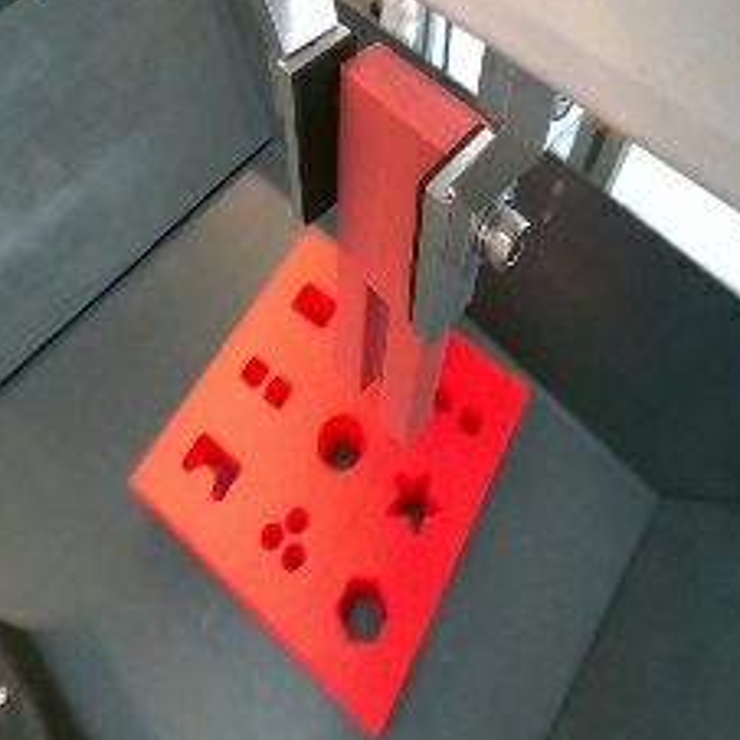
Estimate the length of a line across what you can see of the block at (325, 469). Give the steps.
True size ≈ 23.0 cm
Opposite edges: (200, 377), (453, 563)
Size in pixels = √((453 - 200)² + (563 - 377)²) = 314 px
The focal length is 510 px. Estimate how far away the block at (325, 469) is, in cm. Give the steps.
Distance from the camera = focal length · true size / size in pixels = 510 · 23.0 / 314 = 37.4 cm
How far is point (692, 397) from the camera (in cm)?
38.2
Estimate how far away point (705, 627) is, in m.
0.35
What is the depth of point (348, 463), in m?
0.44
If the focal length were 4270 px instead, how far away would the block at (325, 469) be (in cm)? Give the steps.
Distance from the camera = focal length · true size / size in pixels = 4270 · 23.0 / 314 = 312.8 cm
